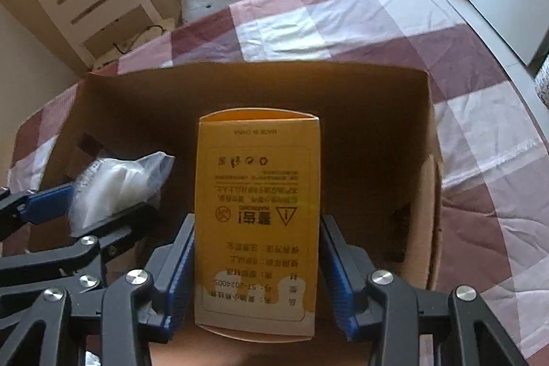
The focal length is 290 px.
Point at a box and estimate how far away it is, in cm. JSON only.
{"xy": [379, 147], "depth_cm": 19.4}
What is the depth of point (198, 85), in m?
0.17
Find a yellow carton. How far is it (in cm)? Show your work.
Pixel: (257, 167)
Endpoints: (195, 224), (318, 225)
Span in pixels = sqrt((318 - 195)^2 + (225 - 224)^2) = 123 px
True span: about 4.3 cm
Distance from the camera = focal length * true span / span in pixels = 290 * 4.3 / 123 = 10.1 cm
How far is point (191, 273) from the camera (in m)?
0.10
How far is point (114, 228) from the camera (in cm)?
12.5
